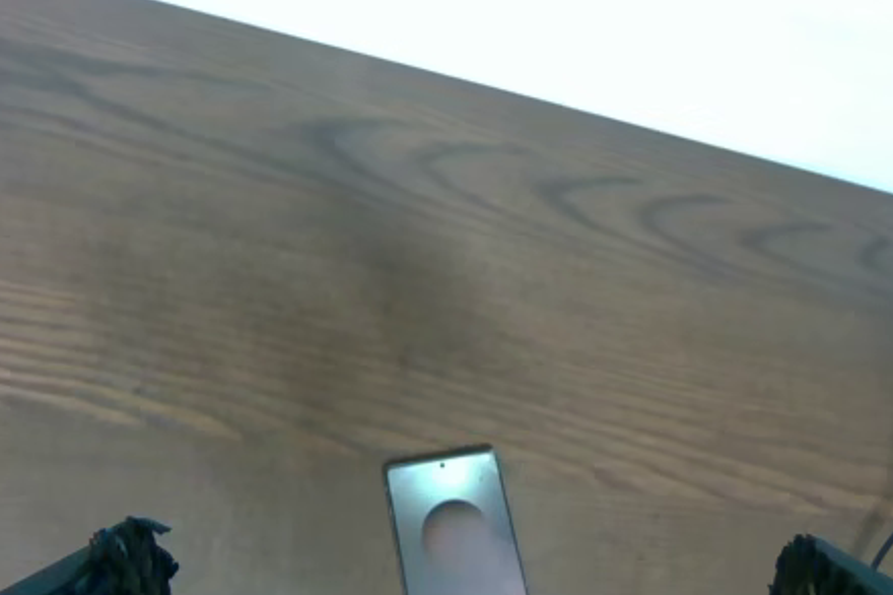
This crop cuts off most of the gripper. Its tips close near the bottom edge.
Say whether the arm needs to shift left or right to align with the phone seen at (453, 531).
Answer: Left.
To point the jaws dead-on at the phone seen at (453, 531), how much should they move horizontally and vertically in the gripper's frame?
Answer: 1.1 cm to the left, 22.6 cm down.
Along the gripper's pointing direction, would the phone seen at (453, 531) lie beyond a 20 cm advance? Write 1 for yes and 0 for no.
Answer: 1
